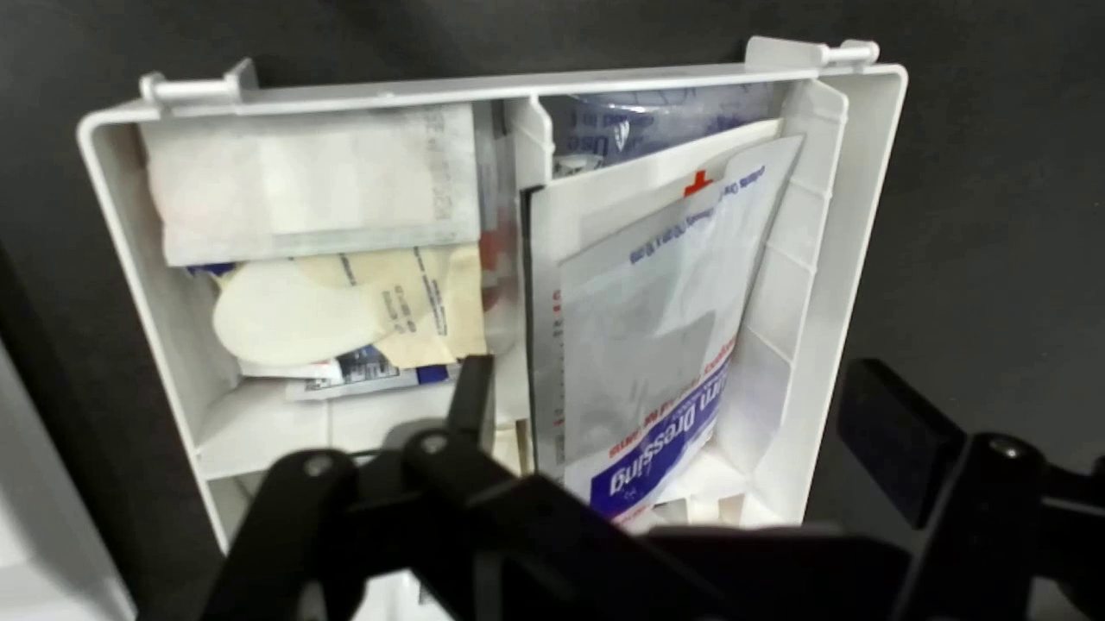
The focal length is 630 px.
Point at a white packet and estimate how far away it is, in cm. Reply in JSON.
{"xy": [639, 372], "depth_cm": 20.6}
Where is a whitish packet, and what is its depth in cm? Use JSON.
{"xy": [311, 185], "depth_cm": 16.7}
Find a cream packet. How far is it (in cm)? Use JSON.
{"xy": [440, 303], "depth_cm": 19.4}
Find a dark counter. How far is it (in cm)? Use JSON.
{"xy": [993, 173], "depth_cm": 27.9}
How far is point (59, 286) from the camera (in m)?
0.19
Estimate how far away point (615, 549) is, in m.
0.08
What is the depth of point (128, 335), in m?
0.20
